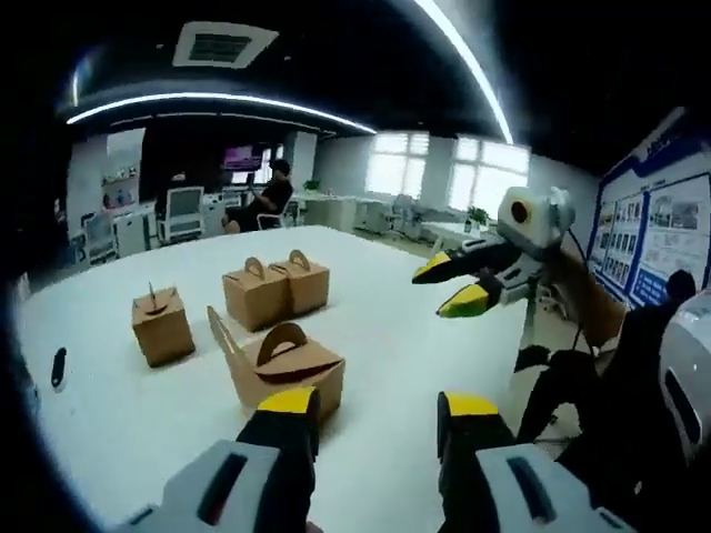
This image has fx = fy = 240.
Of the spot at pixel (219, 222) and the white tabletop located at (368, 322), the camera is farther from the spot at pixel (219, 222).
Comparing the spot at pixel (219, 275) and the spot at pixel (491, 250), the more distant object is the spot at pixel (219, 275).
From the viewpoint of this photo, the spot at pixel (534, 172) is 3.21 m away.
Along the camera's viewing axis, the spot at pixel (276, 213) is 2.30 m out.
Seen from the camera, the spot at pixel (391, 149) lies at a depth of 4.72 m.
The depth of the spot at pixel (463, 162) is 4.01 m.
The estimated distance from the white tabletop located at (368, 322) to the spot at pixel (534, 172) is 4.61 m.
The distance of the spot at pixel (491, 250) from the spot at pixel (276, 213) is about 2.48 m.
